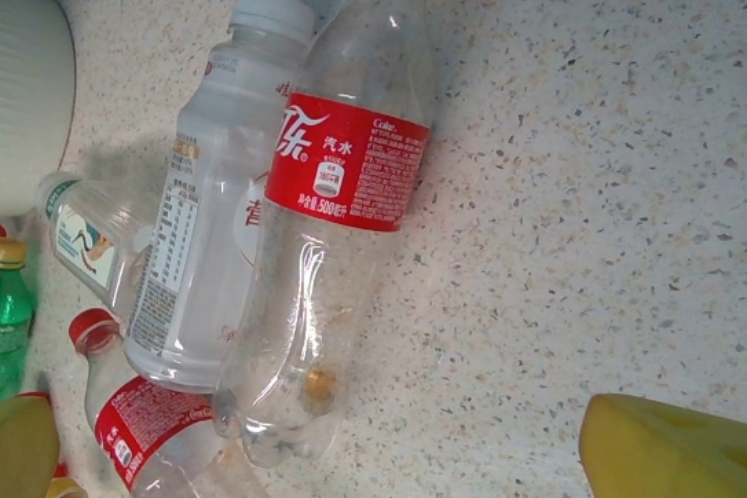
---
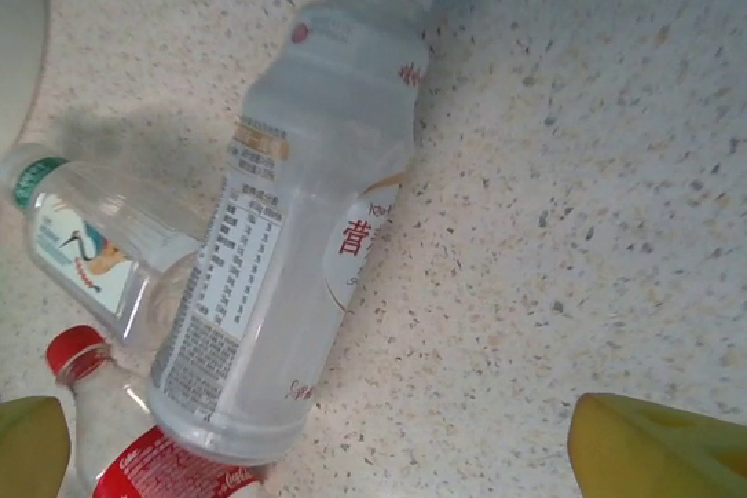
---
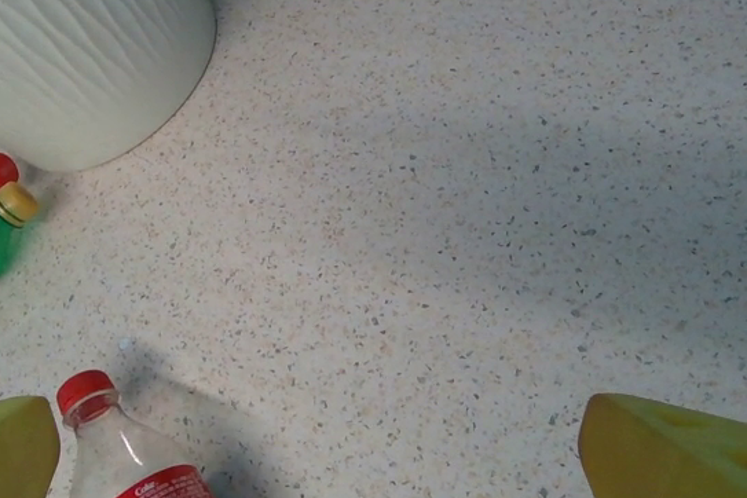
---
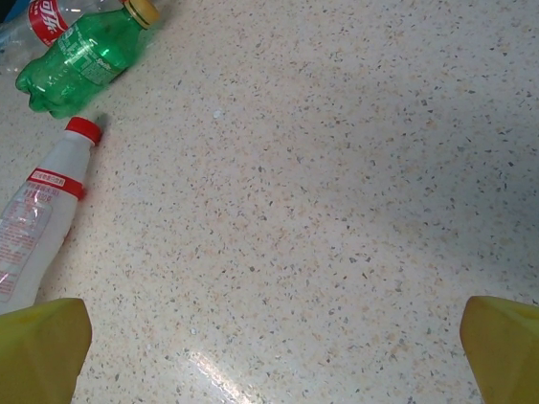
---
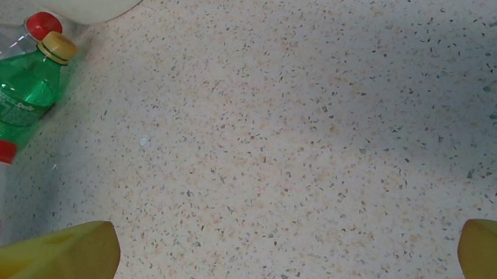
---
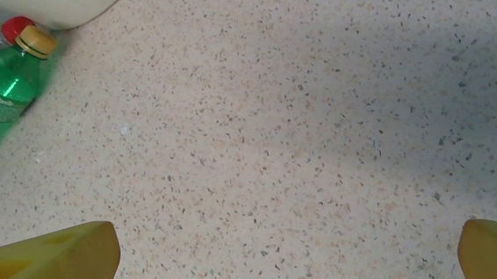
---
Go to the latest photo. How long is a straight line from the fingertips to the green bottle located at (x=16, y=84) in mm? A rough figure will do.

368mm away.

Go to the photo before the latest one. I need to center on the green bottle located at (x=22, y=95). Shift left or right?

left

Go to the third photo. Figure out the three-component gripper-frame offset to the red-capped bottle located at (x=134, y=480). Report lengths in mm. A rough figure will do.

Move 81mm to the left, 140mm down and 98mm forward.

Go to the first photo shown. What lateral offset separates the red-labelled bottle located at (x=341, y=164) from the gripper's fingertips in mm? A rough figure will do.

Close to 11mm to the right.

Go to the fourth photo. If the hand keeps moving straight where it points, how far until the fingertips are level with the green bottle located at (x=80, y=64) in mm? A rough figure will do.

That'd be 305mm.

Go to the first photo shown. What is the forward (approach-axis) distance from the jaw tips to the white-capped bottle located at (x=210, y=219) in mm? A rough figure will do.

Approximately 159mm.

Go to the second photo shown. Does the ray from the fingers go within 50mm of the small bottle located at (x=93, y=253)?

No.

